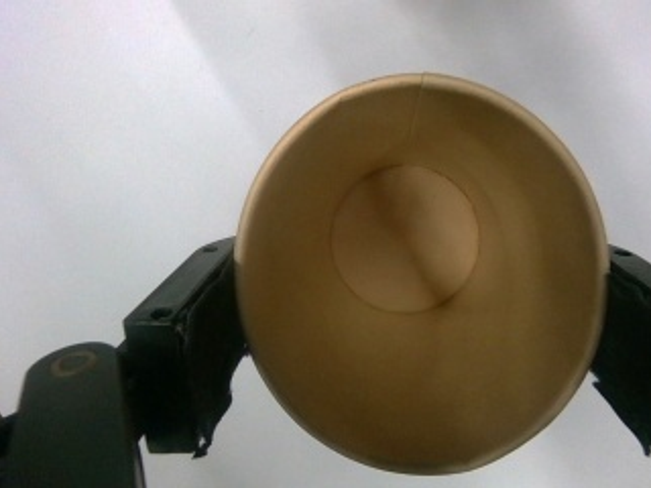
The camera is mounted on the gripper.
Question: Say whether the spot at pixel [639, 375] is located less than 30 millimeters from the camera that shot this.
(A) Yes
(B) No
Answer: B

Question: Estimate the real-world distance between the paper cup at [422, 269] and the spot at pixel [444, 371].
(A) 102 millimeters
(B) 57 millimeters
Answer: B

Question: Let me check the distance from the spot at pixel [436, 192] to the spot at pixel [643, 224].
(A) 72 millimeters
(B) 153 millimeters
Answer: B

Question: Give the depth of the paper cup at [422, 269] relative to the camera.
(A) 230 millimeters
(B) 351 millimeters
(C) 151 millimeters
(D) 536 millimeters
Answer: C

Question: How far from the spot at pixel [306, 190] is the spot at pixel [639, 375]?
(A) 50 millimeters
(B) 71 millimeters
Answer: B

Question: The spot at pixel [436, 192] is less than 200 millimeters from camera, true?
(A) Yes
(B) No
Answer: A

